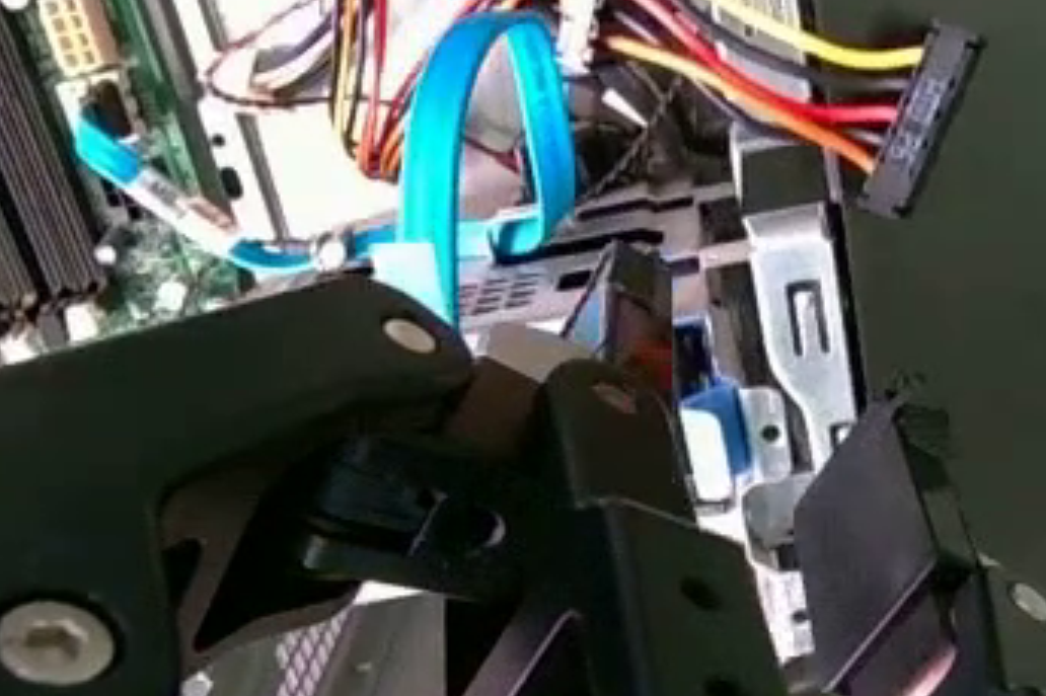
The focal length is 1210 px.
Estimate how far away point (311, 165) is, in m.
0.325
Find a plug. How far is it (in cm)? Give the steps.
Position in the image: (916, 113)
Edges: (883, 213), (961, 28)
Span in the image = √((961 − 883)² + (213 − 28)²) = 201 px
Physical span ≈ 2.4 cm
Depth = focal length × physical span / span in the image = 1210 × 2.4 / 201 = 14.4 cm
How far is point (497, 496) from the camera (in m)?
0.108
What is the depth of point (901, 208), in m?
0.156
